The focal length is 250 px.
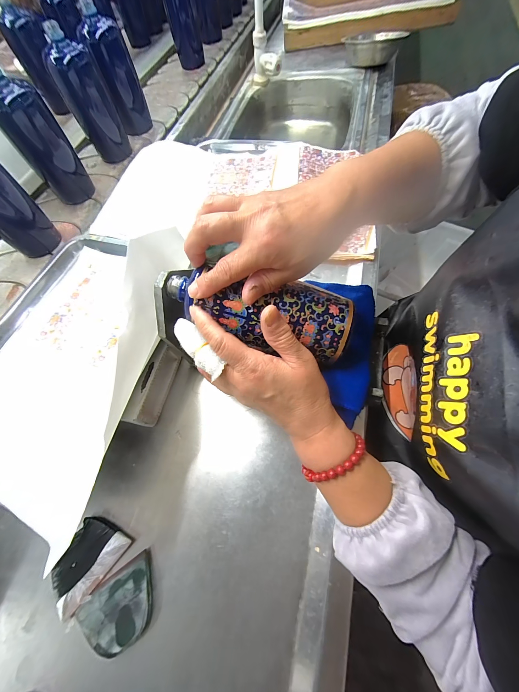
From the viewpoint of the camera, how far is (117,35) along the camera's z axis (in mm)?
506

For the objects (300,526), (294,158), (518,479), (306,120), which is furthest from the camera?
(306,120)

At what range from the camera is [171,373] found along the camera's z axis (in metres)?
0.340

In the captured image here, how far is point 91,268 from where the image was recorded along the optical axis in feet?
1.316

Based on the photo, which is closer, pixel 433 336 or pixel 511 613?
pixel 511 613

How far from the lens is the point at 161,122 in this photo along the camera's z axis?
628 millimetres

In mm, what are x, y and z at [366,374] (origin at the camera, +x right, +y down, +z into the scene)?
(115, 30, 264)

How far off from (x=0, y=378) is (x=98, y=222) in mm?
319

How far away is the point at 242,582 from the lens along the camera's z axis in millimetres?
249

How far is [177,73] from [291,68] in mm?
352

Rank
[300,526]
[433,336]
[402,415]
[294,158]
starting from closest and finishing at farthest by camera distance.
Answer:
[433,336]
[300,526]
[402,415]
[294,158]

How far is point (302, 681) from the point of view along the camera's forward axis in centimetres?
21.4

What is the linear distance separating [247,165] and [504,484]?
0.642 metres

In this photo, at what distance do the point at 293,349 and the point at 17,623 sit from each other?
1.323 feet

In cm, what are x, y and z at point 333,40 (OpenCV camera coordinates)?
(23.8, -98.4, 79.4)

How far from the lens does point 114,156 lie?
57.7 cm

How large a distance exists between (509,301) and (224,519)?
0.326 metres

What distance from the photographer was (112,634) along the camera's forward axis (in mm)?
238

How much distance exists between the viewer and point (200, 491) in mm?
285

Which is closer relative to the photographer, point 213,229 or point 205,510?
point 213,229

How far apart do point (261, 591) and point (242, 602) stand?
0.021m

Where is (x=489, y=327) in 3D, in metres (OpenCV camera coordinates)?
(0.178, -0.015, 0.191)

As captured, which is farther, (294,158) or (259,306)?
(294,158)
